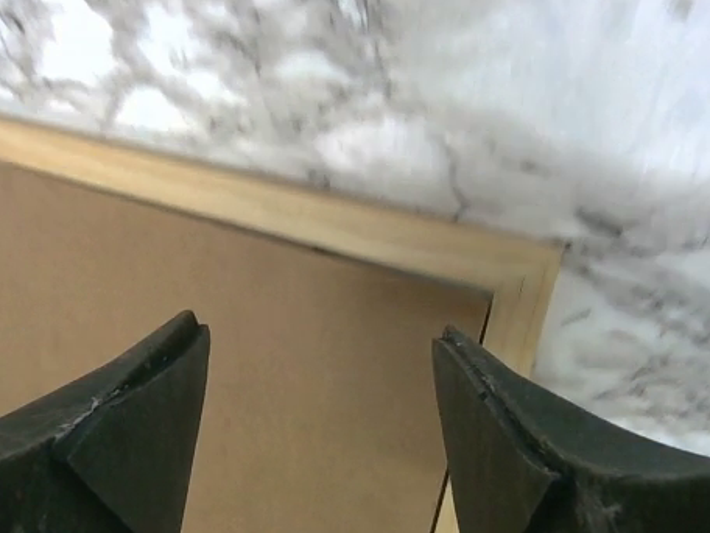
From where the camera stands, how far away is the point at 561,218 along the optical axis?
18.1 centimetres

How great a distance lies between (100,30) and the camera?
0.723 ft

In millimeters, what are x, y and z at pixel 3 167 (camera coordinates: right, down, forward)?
(-145, -41, 247)

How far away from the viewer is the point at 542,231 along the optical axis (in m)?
0.183

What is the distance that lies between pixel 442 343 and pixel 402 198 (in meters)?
0.073

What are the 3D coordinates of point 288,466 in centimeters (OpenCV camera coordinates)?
(-2.5, 7.5, 22.8)

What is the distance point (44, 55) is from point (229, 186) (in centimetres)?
9.5

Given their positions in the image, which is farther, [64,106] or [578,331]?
[64,106]

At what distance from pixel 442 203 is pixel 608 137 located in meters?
0.051

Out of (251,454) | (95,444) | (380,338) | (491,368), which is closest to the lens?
(95,444)

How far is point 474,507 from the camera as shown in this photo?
104 millimetres

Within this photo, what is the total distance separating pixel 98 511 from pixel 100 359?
0.578 ft

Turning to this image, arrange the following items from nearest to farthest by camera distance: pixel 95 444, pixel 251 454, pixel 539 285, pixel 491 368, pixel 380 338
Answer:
pixel 95 444 → pixel 491 368 → pixel 539 285 → pixel 380 338 → pixel 251 454

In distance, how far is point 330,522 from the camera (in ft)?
0.751

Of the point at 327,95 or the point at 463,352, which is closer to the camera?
the point at 463,352

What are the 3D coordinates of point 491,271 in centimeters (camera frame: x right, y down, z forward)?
(4.1, 0.2, 18.5)

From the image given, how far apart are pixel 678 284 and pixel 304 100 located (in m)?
0.126

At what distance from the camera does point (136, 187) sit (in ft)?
0.742

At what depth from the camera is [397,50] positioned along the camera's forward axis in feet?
0.609

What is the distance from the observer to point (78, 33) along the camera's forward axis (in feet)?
0.735

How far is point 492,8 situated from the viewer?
17.4cm

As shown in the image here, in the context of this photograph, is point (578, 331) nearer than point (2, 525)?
No

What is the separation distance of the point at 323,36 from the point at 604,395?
0.465ft
